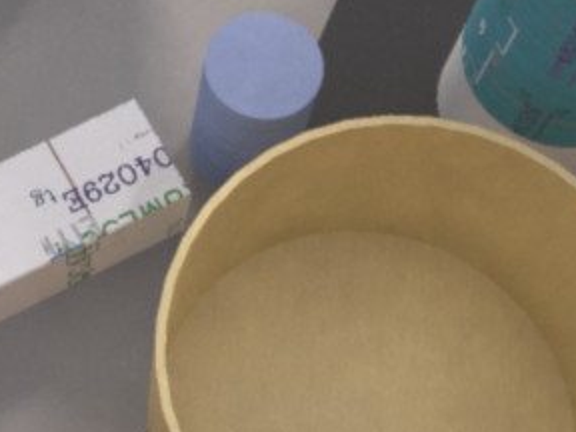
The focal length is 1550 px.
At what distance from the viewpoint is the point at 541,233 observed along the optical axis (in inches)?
22.47

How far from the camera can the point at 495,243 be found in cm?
59.7

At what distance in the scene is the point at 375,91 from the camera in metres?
0.649

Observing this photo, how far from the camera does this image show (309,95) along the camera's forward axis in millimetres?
568

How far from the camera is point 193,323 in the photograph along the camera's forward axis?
0.595 metres

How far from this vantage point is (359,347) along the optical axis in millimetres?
601
